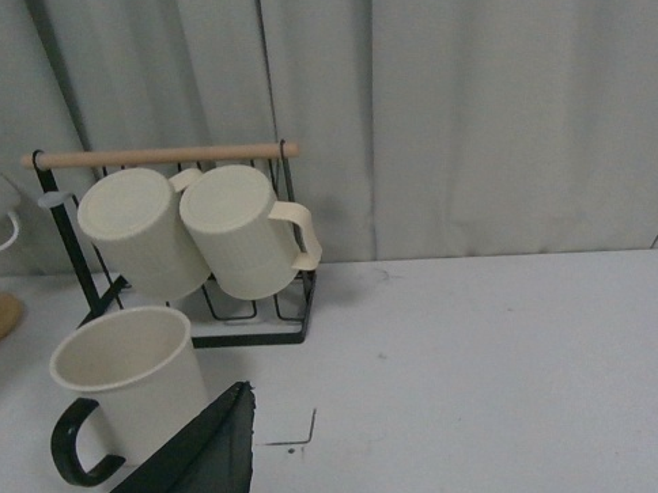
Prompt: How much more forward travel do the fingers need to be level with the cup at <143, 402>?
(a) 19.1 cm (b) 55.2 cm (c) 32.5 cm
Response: (a) 19.1 cm

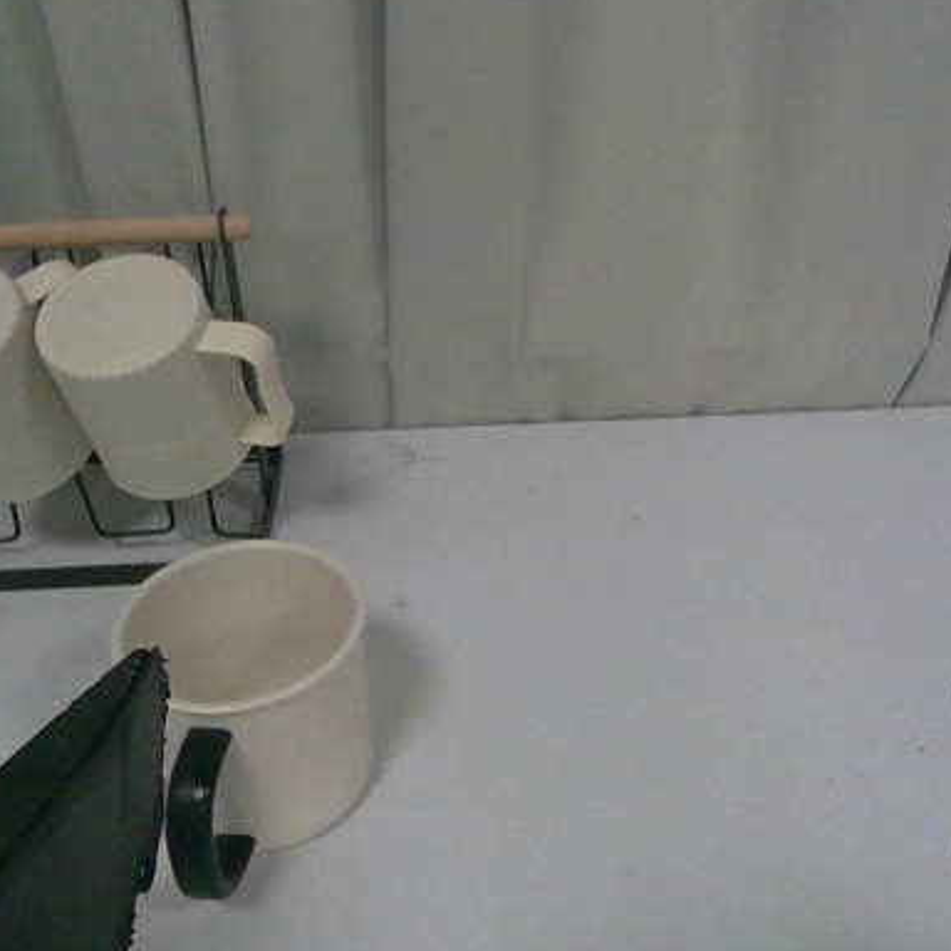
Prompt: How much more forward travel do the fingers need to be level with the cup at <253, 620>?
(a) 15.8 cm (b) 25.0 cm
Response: (b) 25.0 cm

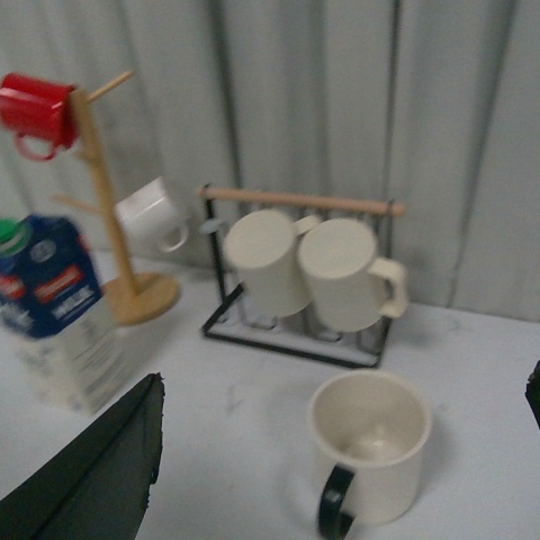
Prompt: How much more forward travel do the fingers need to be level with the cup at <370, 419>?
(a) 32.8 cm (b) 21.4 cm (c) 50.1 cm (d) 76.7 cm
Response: (b) 21.4 cm

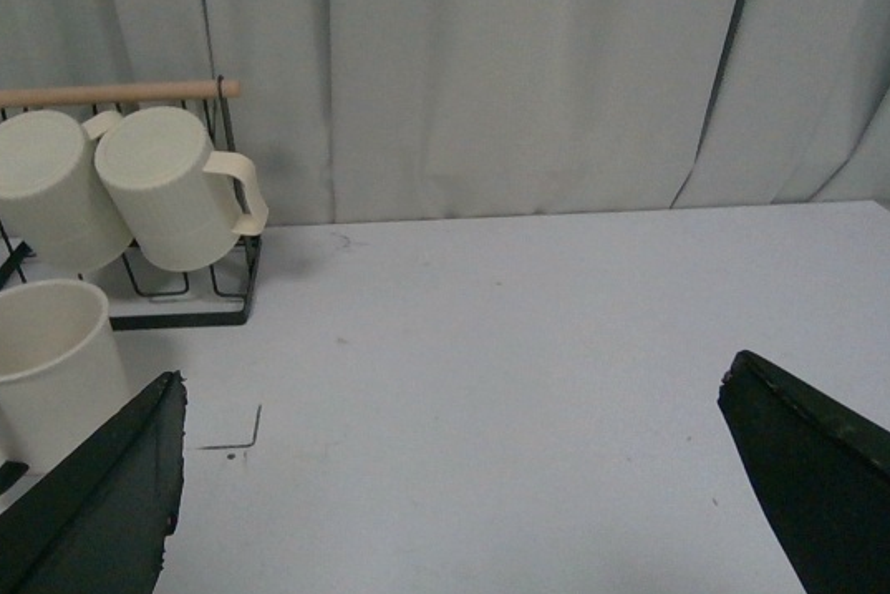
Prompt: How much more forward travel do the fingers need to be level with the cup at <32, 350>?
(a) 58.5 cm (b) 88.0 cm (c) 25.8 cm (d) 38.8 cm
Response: (c) 25.8 cm

